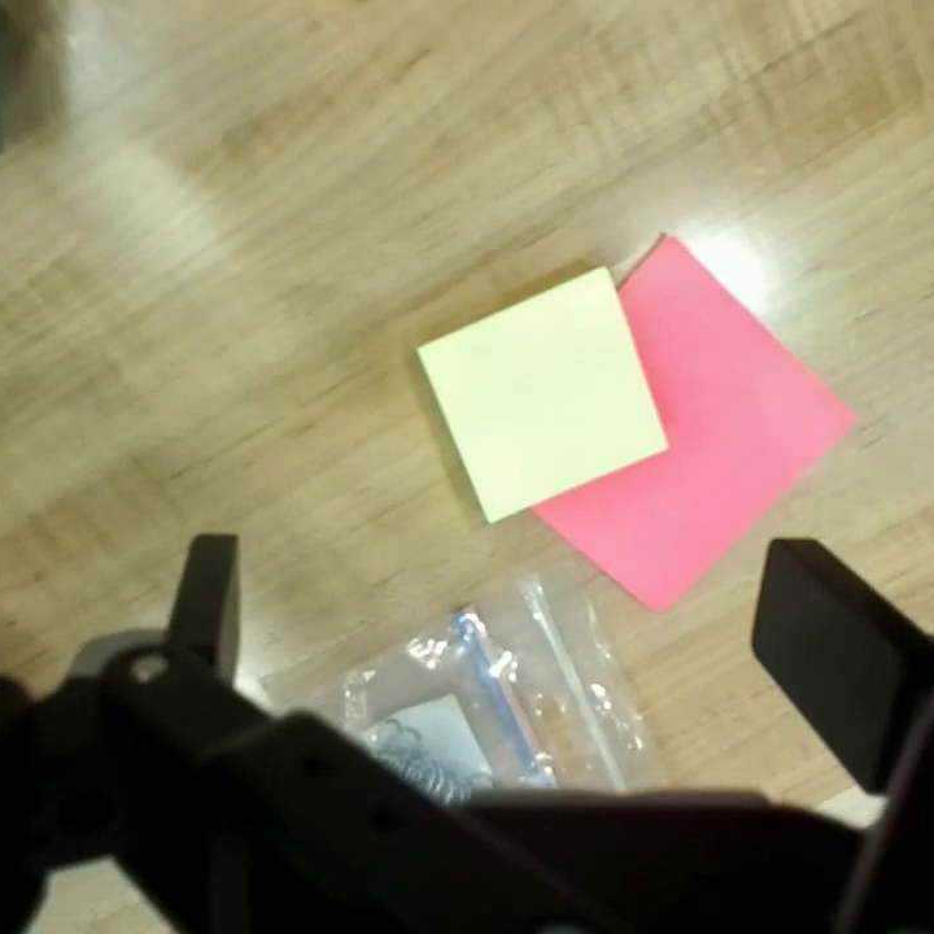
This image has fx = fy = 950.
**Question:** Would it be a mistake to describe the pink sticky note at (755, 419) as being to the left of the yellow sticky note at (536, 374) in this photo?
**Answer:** yes

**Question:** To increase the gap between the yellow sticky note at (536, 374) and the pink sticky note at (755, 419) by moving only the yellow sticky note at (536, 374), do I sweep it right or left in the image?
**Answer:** left

